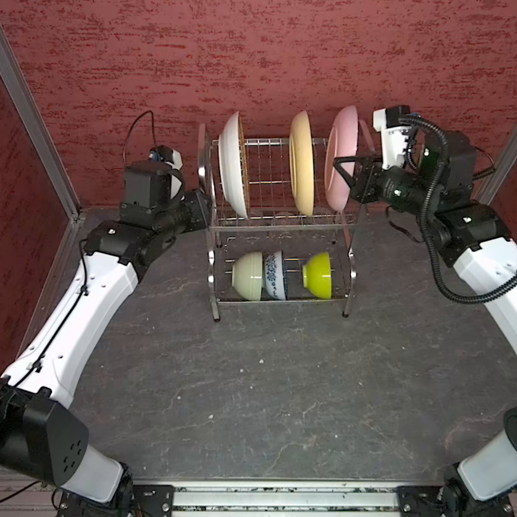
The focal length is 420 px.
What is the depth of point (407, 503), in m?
0.756
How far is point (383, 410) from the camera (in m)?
0.874
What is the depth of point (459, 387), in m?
0.908
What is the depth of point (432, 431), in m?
0.852
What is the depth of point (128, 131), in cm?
105.8
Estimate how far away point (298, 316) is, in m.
1.015
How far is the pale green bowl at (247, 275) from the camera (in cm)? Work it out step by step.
Edge pixels: (247, 252), (247, 298)
Real size ≈ 10.1 cm
Size in pixels = 298 - 252 = 46 px
Depth = focal length × real size / size in pixels = 420 × 10.1 / 46 = 92.2 cm
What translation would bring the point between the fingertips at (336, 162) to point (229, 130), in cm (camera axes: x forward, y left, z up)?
1.2, 18.7, 6.0
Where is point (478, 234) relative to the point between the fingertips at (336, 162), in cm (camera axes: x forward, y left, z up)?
-20.1, -14.0, -13.1
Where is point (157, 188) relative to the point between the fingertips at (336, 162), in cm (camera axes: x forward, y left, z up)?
-13.9, 27.7, -6.4
